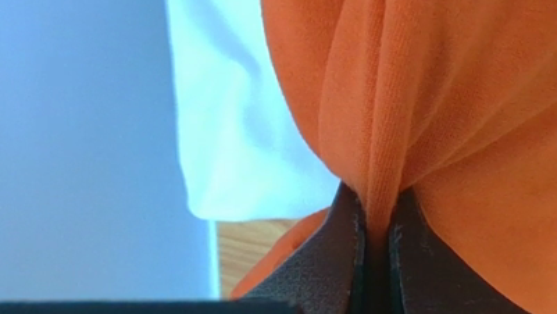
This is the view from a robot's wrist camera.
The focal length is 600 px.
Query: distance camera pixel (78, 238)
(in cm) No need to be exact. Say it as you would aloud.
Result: forty-three centimetres
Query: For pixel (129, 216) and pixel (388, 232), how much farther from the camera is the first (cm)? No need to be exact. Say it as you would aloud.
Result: thirty-five centimetres
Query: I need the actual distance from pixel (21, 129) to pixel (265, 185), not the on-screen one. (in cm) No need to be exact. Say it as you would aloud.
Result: fifteen centimetres
